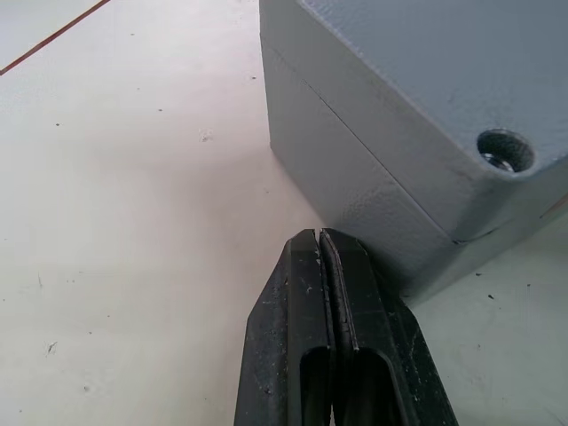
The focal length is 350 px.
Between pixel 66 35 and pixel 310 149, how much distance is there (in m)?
0.143

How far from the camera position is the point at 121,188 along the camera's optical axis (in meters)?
0.109

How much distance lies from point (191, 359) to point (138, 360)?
13 millimetres

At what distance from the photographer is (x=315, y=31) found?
0.063 metres

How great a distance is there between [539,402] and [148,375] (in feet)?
0.291

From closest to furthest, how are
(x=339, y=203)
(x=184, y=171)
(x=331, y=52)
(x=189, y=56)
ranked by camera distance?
(x=331, y=52), (x=339, y=203), (x=184, y=171), (x=189, y=56)

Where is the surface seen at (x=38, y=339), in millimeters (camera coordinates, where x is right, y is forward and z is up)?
(-61, 86, -32)

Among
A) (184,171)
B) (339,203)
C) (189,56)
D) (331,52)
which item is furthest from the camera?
(189,56)

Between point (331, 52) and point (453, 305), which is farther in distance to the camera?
point (453, 305)

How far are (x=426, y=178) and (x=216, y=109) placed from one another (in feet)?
0.304

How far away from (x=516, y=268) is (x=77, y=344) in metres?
0.116

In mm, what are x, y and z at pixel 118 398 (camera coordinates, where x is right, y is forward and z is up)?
(-37, 78, -42)

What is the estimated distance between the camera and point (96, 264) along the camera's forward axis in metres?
0.096

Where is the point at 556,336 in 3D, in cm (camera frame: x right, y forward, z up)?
(6.7, 8.5, -3.1)

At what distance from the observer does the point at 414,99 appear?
5.1cm

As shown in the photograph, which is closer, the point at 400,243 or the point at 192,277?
the point at 400,243

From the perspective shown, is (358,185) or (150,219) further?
(150,219)

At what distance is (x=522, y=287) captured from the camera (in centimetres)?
9.2

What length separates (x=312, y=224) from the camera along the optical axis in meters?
0.102

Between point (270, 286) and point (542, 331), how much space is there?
2.76 inches

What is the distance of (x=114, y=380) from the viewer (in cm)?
8.0

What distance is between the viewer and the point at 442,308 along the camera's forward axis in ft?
0.290

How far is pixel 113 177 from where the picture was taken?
11.1 cm
